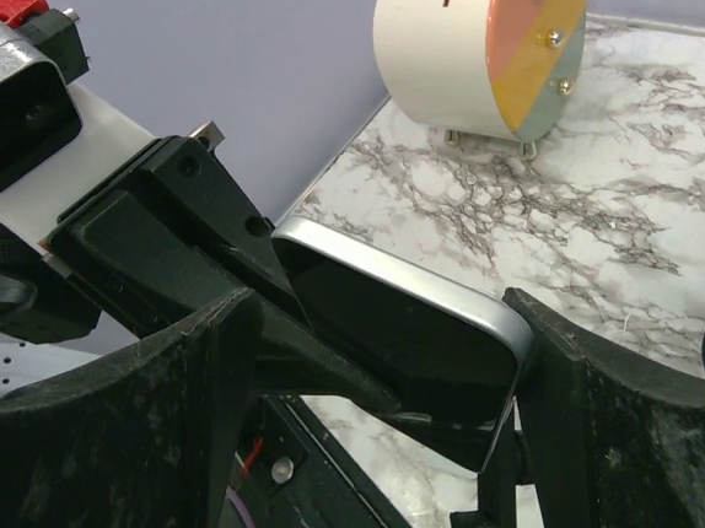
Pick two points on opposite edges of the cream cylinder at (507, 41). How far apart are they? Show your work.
Physical span ≈ 28.0 cm
Endpoints: (373, 41), (584, 41)
Span in pixels = 584 - 373 = 211 px
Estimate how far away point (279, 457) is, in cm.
59.3
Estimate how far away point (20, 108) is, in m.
0.144
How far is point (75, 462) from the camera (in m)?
0.065
